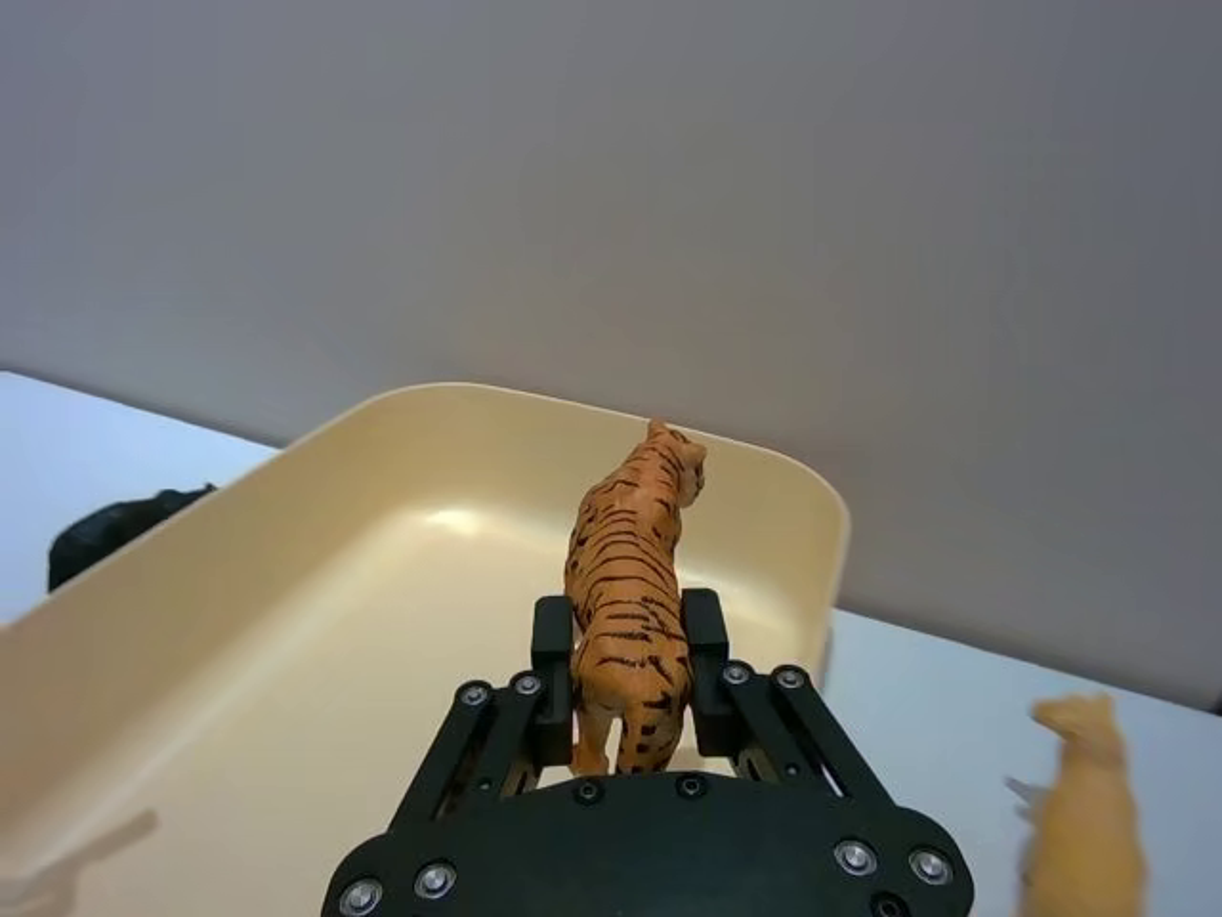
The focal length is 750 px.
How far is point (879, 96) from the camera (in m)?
0.263
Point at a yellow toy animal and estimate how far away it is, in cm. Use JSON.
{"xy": [1085, 812], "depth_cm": 23.2}
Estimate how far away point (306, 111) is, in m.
0.359
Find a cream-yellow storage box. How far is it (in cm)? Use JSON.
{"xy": [230, 633], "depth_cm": 32.7}
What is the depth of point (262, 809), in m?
0.280
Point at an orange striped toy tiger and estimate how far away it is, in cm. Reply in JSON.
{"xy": [634, 583], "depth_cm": 17.0}
